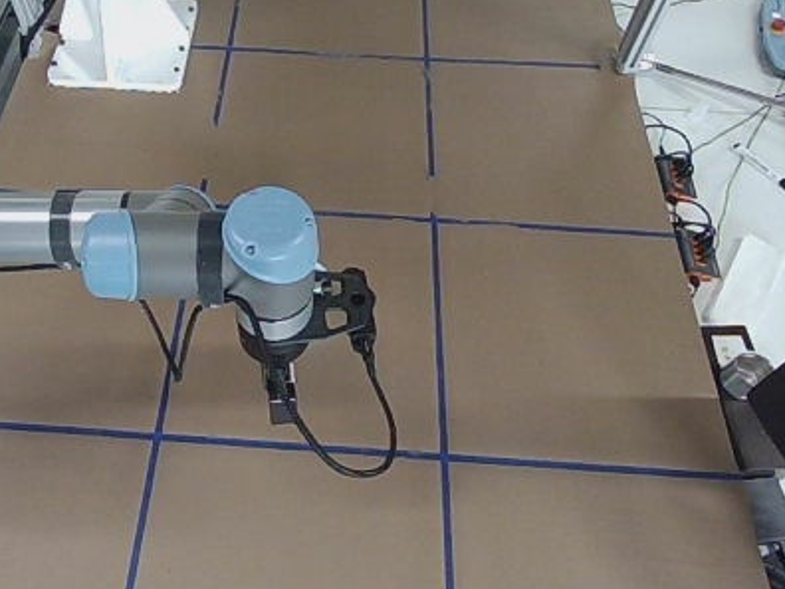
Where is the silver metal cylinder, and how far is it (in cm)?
(738, 377), 108.0 cm
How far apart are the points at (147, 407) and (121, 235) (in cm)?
52.0
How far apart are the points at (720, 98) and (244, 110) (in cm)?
100.7
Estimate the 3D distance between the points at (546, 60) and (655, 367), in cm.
66.5
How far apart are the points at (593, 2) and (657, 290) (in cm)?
72.4
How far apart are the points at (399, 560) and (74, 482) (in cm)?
44.1
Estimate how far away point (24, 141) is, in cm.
134.0
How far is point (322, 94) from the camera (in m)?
1.41
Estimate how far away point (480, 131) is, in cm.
135.3
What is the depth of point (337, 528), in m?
0.95
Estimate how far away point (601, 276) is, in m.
1.18
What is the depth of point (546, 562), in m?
0.93
